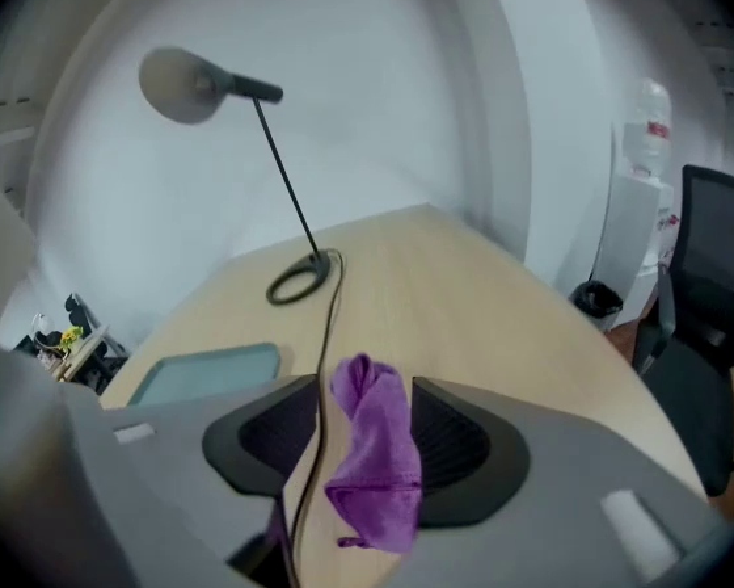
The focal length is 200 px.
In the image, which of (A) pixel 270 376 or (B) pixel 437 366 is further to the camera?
(A) pixel 270 376

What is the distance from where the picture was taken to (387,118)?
55.7 cm

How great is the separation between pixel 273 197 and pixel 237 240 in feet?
0.95

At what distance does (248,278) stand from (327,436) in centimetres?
55.1

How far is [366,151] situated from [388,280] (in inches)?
23.26

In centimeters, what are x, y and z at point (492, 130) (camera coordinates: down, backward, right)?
(-59.7, -51.5, 46.4)

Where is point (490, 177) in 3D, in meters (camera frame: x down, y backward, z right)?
(-0.471, -0.650, 0.510)

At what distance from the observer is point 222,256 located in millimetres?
866

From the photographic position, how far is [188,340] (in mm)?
355

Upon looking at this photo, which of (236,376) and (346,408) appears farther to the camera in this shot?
(236,376)

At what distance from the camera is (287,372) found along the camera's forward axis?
0.23 m

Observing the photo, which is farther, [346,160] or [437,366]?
[346,160]

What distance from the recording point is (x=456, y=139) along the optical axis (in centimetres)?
58.7

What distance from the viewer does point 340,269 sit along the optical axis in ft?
1.36

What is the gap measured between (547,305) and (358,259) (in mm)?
353

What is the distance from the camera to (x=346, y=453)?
140mm

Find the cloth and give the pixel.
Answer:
(376, 457)

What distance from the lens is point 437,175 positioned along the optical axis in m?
0.67
